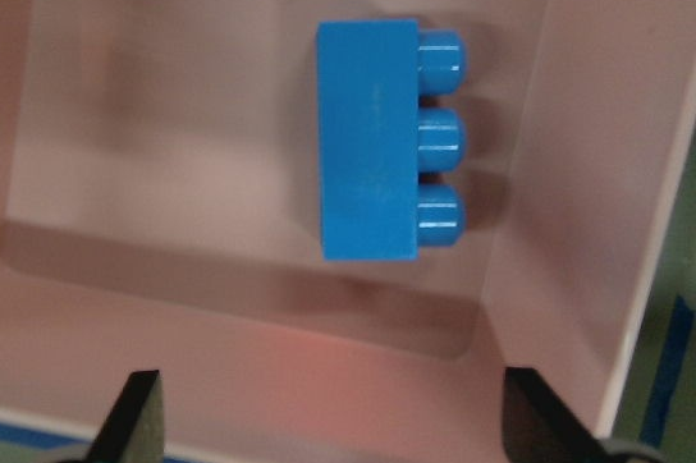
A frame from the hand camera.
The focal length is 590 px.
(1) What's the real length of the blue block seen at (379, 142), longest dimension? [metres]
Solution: 0.096 metres.
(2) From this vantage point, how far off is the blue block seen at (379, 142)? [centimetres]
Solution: 23.8 centimetres.
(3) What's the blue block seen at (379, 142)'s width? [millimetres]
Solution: 59 millimetres.
